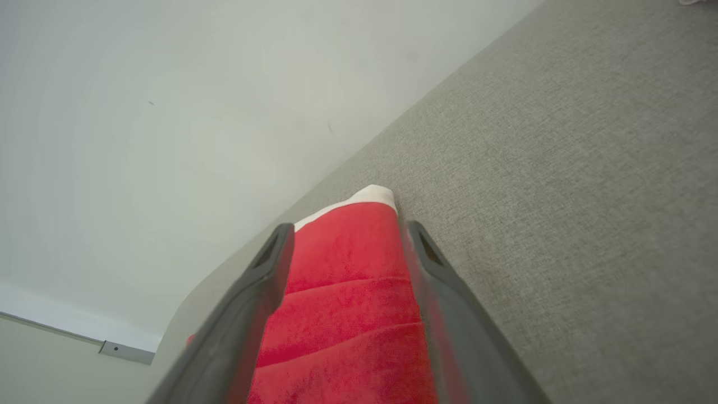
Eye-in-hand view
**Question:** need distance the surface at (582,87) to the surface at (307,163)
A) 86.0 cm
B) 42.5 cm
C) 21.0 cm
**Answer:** B)

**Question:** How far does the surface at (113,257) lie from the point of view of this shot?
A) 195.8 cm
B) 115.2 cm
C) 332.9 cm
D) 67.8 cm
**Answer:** D)

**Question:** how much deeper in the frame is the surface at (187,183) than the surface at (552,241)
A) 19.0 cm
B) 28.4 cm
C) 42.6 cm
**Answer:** C)

